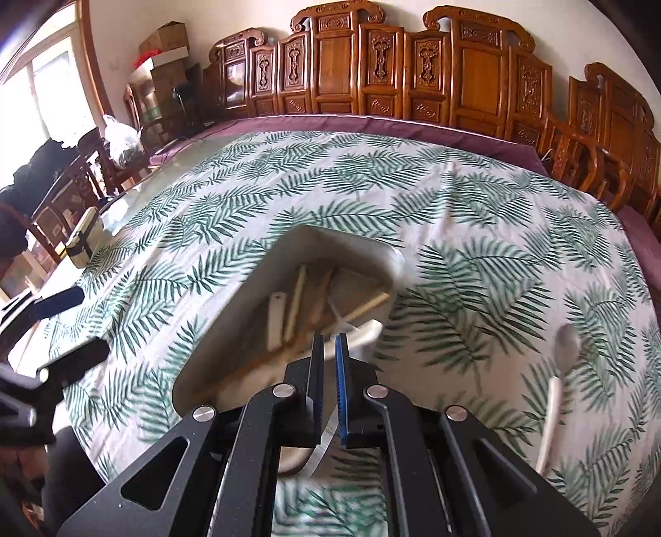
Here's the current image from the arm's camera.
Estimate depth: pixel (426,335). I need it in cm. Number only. 22.0
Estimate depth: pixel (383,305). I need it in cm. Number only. 24.2
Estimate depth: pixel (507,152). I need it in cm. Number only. 71.8
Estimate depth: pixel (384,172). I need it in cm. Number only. 41.4
